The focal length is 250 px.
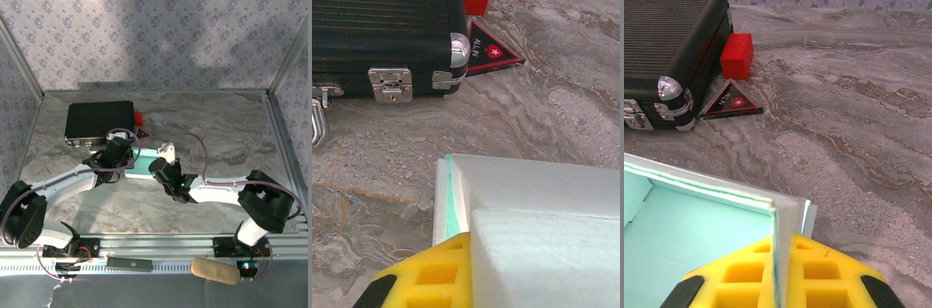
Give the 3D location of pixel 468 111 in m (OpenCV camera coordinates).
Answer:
(0.002, -0.037, 0.217)

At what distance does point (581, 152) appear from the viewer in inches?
8.85

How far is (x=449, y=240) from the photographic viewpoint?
0.273 feet

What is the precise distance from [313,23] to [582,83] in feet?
0.75

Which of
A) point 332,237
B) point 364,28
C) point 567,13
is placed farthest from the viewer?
point 567,13

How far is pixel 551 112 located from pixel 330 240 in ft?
0.67

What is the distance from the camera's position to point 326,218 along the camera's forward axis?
173 mm

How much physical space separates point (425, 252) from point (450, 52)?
12.3 cm

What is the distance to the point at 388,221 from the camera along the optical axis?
180 millimetres

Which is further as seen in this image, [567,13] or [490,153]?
[567,13]

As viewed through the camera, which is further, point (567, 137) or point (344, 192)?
point (567, 137)

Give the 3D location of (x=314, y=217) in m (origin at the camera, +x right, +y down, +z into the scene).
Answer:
(-0.103, 0.043, 0.172)

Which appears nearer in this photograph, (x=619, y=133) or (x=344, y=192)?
(x=344, y=192)

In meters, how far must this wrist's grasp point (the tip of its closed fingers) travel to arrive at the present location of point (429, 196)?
0.10

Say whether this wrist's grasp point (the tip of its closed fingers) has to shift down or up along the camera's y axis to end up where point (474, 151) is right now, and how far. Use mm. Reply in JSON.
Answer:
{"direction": "up", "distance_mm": 37}

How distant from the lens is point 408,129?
203 millimetres

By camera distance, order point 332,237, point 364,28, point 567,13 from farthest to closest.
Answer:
point 567,13
point 332,237
point 364,28

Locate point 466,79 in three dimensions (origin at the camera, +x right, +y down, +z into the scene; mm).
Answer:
(1, -67, 227)

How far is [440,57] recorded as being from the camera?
15.7 centimetres

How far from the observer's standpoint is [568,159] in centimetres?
22.1

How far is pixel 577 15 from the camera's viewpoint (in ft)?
0.91

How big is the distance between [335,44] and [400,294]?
0.464 feet

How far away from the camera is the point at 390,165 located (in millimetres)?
192

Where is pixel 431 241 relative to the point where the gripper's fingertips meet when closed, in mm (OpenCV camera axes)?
(-28, 28, 88)

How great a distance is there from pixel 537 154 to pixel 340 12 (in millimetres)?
174

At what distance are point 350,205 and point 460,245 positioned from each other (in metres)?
0.13

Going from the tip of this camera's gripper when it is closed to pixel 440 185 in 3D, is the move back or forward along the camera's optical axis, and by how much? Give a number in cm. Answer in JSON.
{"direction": "forward", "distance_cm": 9.3}
